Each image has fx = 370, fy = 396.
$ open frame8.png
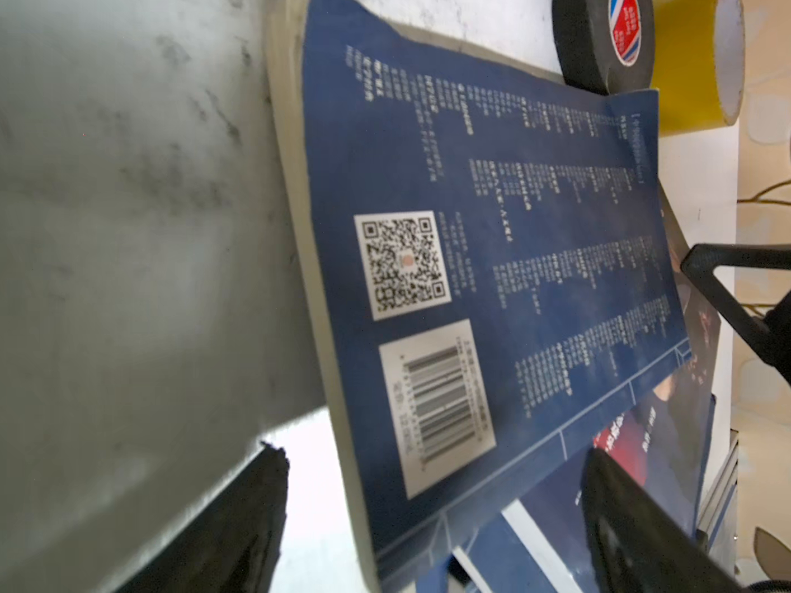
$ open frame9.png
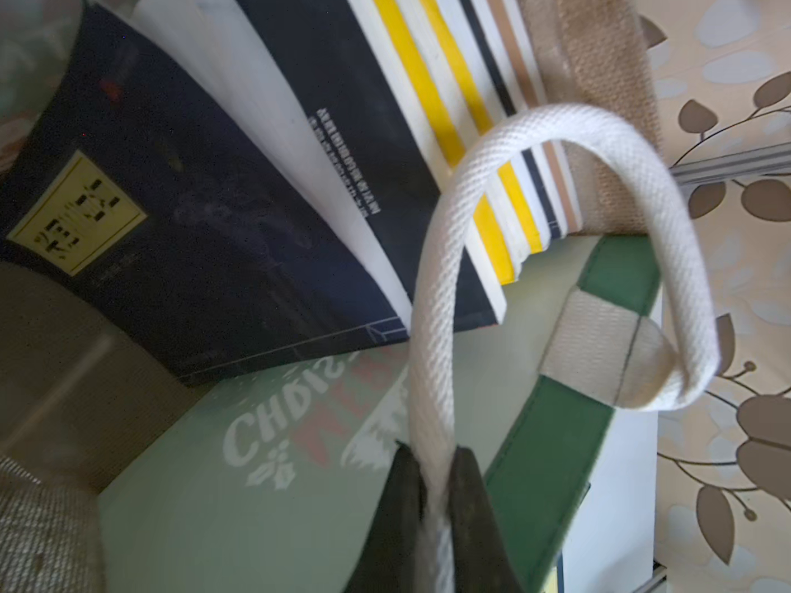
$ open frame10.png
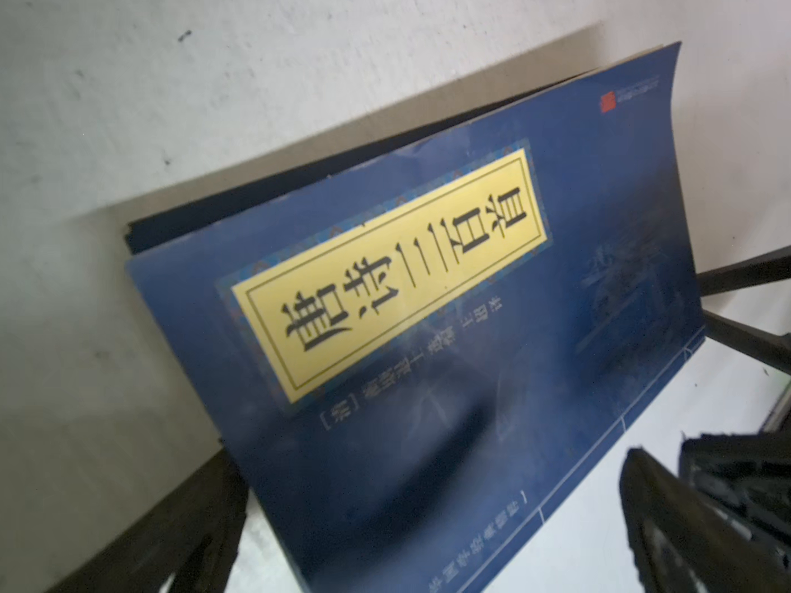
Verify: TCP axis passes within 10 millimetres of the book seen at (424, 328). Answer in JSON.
{"answer": false}
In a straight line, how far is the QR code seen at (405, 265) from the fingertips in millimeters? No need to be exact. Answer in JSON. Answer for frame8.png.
{"answer_mm": 49}
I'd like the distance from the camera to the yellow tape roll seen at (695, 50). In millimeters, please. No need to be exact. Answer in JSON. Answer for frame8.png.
{"answer_mm": 218}
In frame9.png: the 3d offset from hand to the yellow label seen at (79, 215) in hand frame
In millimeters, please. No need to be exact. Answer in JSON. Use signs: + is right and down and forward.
{"right_mm": -153, "down_mm": -30, "forward_mm": 89}
